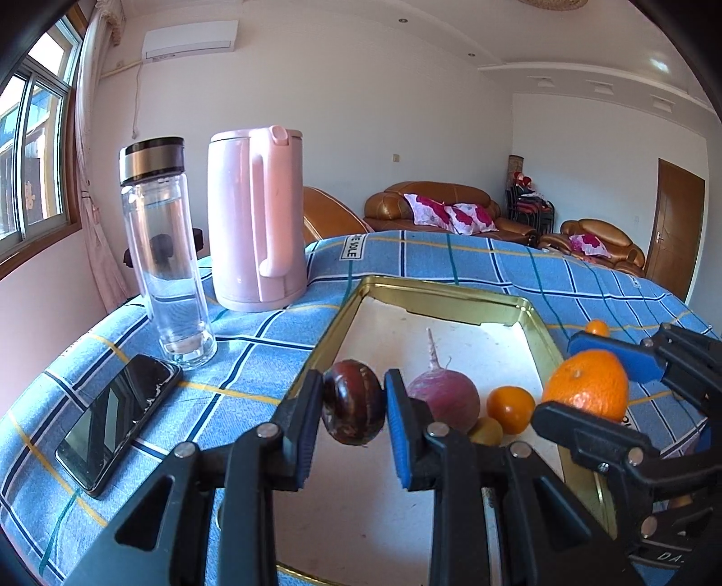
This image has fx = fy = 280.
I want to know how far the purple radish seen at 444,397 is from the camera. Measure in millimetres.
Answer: 150 mm
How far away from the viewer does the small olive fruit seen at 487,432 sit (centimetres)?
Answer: 14.8 cm
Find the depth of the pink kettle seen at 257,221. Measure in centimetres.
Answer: 27.2 cm
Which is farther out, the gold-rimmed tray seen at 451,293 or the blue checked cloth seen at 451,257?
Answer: The blue checked cloth
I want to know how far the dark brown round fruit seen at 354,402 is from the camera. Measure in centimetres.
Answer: 10.4 cm
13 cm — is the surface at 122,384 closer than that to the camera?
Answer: No
